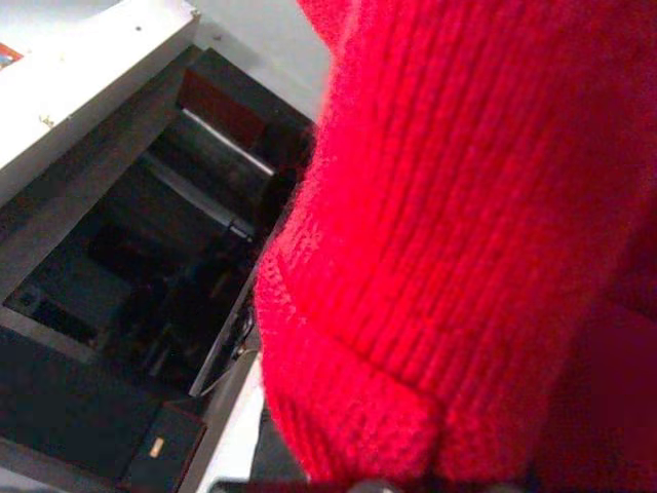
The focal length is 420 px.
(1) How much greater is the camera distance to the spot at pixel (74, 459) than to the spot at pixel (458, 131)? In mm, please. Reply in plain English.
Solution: The camera's distance to the spot at pixel (74, 459) is greater than its distance to the spot at pixel (458, 131) by 922 millimeters.
